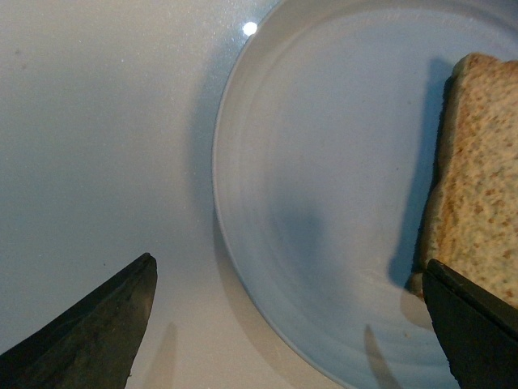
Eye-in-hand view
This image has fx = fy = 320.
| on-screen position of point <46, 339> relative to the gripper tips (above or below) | Below. |
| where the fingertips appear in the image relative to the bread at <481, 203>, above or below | Below. |
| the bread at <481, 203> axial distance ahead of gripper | 3 centimeters. |
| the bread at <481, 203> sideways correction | 8 centimeters right. |
